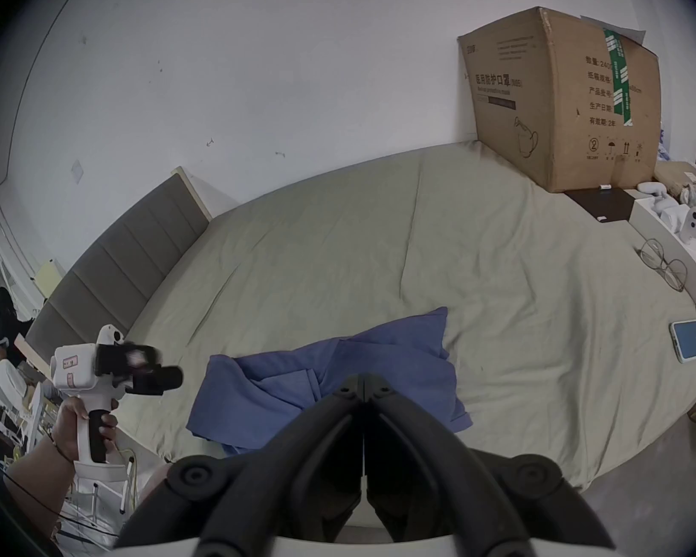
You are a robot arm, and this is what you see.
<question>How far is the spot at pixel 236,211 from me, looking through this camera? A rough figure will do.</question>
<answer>114 cm</answer>
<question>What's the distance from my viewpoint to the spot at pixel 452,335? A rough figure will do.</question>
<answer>31 cm</answer>
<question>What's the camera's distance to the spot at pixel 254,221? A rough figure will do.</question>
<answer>90 cm</answer>
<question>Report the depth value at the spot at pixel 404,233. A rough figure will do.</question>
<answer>52 cm</answer>
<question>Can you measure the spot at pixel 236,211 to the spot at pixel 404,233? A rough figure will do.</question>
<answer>97 cm</answer>
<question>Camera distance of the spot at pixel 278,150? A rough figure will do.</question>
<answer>102 cm</answer>
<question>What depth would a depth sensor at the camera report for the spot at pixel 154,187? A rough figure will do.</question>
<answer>113 cm</answer>
